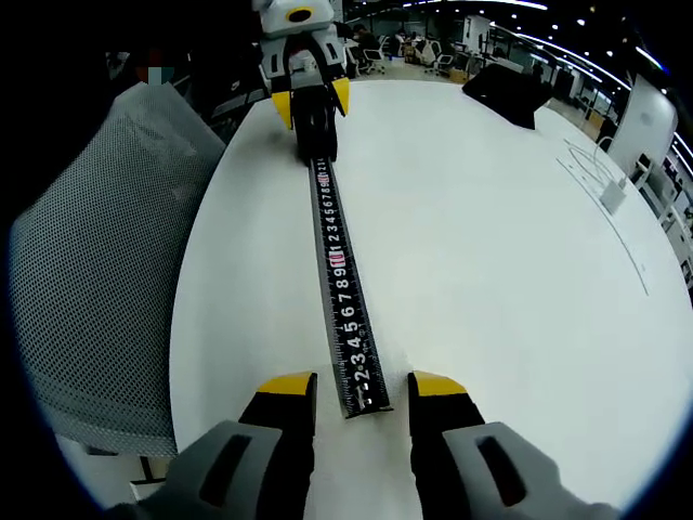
### What's the black tape measure near (362, 389)'s width?
2.5 centimeters

